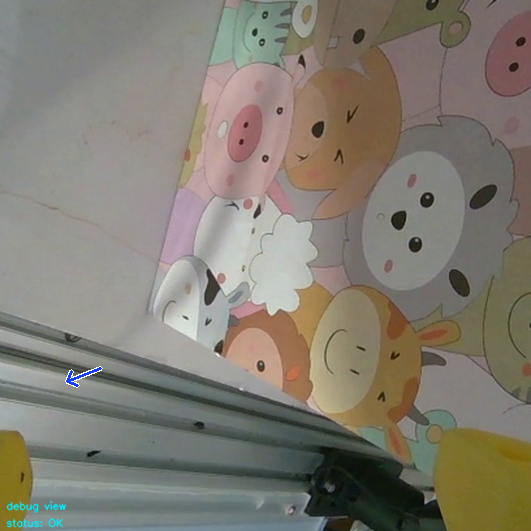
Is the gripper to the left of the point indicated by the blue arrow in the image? no
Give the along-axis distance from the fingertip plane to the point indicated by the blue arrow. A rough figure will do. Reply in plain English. I'd say 15 centimeters.
